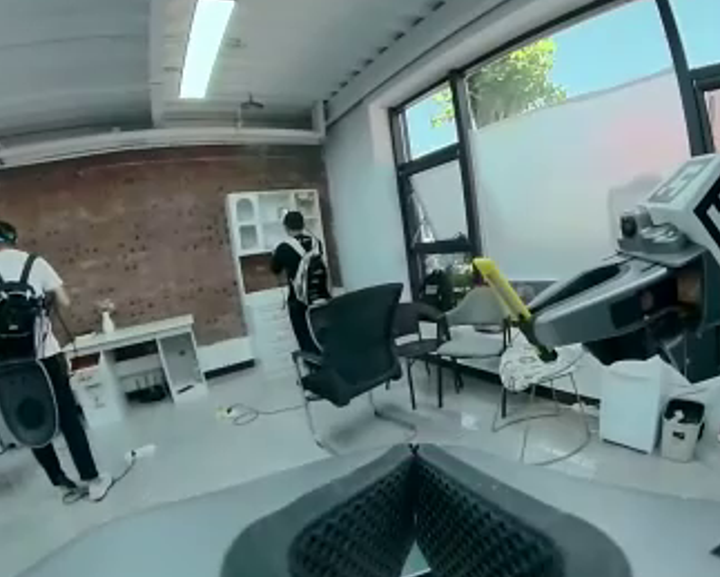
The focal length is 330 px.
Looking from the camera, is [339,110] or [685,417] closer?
[685,417]

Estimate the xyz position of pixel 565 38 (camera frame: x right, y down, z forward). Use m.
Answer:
(1.468, -1.891, 1.868)

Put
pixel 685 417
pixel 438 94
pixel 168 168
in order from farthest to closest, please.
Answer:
pixel 168 168
pixel 438 94
pixel 685 417

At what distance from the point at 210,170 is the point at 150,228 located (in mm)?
959

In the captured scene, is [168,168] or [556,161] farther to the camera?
[168,168]

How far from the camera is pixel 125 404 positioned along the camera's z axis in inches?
127.83

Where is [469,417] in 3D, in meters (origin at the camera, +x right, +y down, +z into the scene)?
(0.767, 0.945, 2.262)

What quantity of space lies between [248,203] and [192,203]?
0.659 meters

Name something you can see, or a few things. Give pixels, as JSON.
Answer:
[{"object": "knife", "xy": [507, 292]}]

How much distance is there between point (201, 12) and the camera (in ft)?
5.047

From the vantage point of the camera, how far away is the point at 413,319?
3.001 metres

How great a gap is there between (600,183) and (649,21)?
3.955 ft

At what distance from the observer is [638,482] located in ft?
4.028

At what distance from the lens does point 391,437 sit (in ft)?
7.194

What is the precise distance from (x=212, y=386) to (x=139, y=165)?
2586 millimetres

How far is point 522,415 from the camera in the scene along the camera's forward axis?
6.936 ft

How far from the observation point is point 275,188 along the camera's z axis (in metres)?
4.206

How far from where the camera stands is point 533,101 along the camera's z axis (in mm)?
2243
